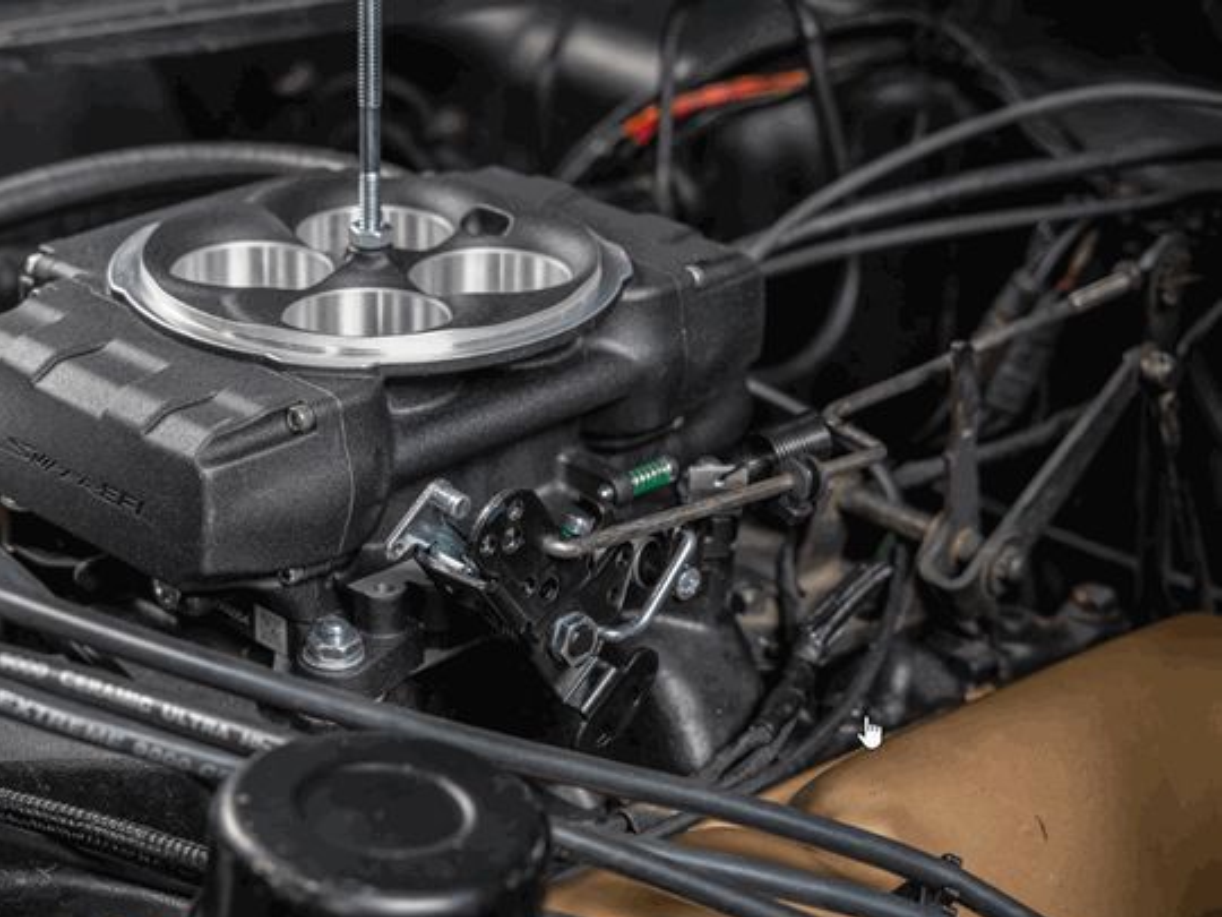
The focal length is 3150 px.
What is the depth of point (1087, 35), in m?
1.14
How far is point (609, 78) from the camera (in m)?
1.20
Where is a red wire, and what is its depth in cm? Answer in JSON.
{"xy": [711, 100], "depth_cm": 115.1}
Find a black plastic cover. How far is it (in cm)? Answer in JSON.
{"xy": [374, 897], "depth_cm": 63.2}
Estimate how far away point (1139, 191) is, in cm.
105.4
